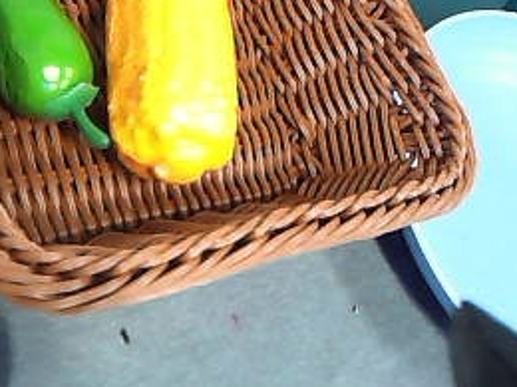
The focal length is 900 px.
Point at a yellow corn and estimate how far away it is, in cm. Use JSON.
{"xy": [172, 52], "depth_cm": 30.2}
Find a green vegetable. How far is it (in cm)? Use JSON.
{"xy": [34, 54], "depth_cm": 29.5}
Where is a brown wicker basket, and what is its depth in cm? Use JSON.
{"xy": [352, 143], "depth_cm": 35.6}
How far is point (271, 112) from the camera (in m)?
0.37
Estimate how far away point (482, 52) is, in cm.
44.2
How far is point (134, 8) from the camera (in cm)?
31.8
